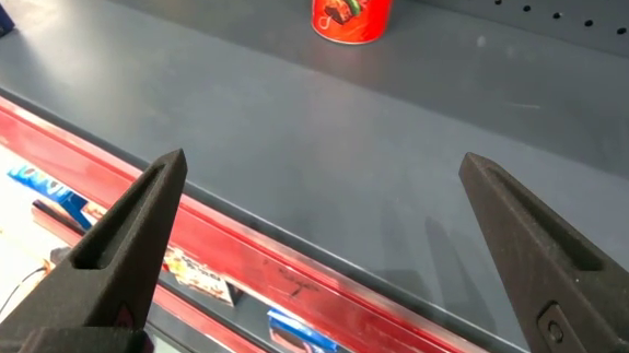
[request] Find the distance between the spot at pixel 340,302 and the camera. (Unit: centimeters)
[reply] 20.1
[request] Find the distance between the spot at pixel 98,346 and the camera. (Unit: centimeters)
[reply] 5.9
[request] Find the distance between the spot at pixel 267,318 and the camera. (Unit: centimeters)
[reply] 53.6
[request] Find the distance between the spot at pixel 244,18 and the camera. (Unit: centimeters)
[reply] 33.7
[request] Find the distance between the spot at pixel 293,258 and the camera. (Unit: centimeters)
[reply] 20.2
